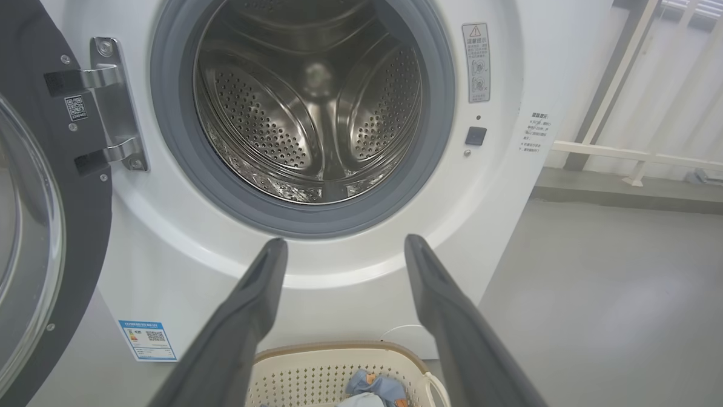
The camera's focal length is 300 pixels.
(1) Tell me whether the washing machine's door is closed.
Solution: No, it's open.
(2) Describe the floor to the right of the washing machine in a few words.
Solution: Smooth, plain grey floor
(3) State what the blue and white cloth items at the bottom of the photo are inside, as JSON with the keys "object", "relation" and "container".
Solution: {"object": "blue and white cloth items", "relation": "in", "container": "cream basket with holes"}
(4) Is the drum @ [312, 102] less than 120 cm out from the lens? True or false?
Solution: true
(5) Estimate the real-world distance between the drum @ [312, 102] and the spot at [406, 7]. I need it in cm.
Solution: around 37.2 cm
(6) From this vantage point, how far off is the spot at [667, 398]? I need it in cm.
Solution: around 56.5 cm
